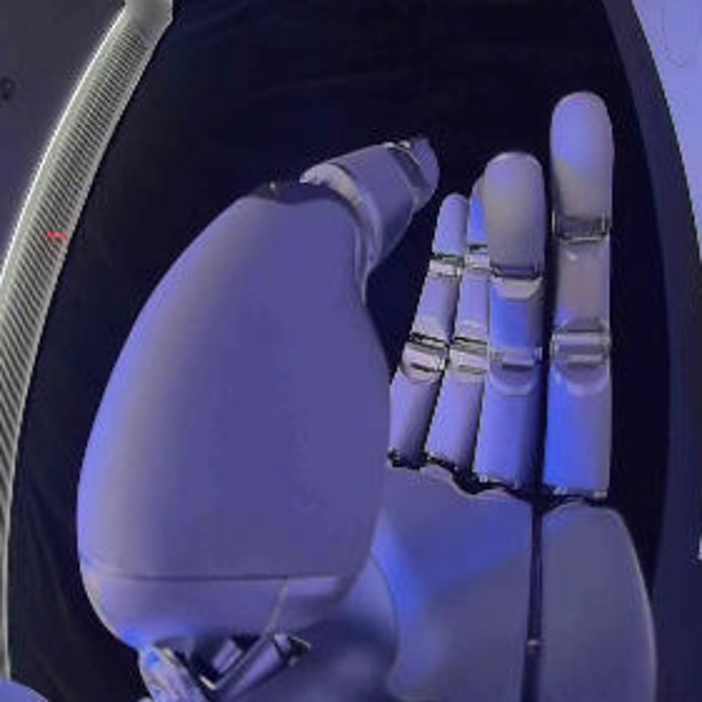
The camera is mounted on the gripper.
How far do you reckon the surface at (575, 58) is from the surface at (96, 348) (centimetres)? about 155.9 centimetres
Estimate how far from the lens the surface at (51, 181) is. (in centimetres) about 95.5 centimetres
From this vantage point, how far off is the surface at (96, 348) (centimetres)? about 93.6 centimetres
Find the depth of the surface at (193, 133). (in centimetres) about 92.8 centimetres
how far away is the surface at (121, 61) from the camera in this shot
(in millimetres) about 1047 millimetres
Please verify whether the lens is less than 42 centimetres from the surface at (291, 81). no
